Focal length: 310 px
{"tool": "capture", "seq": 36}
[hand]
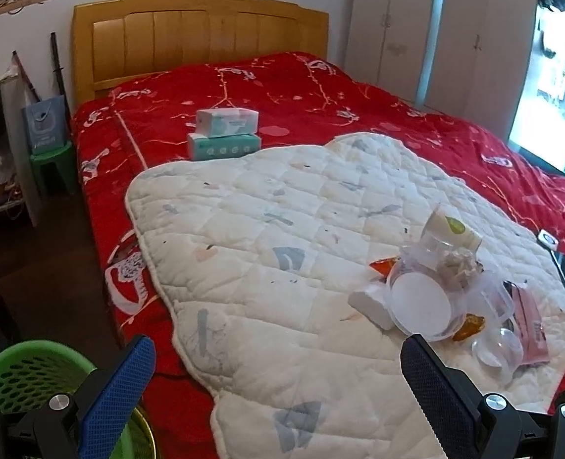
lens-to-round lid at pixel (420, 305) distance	28.1 cm
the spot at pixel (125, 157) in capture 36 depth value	73.5 cm
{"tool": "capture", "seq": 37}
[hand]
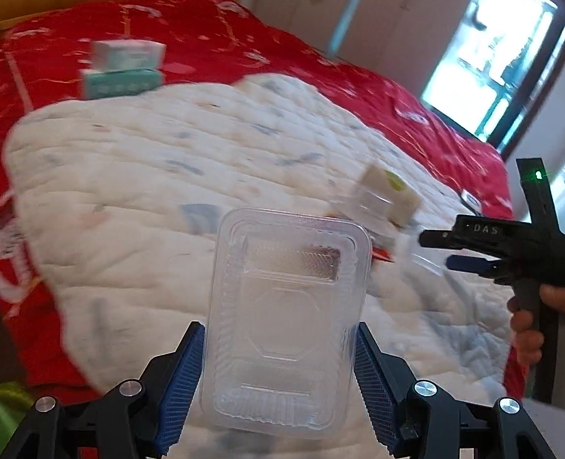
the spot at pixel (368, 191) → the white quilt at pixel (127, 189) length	25.8 cm
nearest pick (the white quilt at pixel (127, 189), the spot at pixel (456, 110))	The white quilt at pixel (127, 189)
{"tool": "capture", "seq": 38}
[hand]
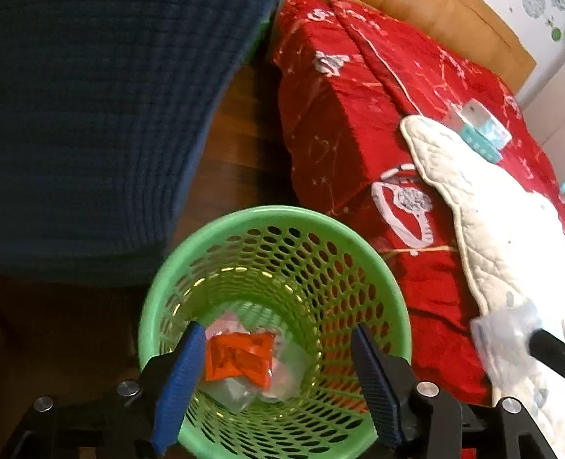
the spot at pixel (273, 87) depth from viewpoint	141.6 cm
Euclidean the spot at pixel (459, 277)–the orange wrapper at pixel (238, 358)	31.3 cm
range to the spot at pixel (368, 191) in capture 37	34.2 cm
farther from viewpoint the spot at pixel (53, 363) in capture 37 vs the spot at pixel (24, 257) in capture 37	The spot at pixel (24, 257) in capture 37
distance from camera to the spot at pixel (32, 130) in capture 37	31.5 cm
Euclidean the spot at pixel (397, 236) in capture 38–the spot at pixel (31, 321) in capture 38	77.6 cm
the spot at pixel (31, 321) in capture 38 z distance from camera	50.5 cm
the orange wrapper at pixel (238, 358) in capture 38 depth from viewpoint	37.3 cm
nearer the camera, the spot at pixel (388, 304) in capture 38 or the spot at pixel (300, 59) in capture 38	The spot at pixel (388, 304) in capture 38
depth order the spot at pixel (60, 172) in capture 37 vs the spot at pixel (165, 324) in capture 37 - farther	The spot at pixel (60, 172) in capture 37
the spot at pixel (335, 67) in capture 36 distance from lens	179.0 cm
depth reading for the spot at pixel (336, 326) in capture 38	40.2 cm
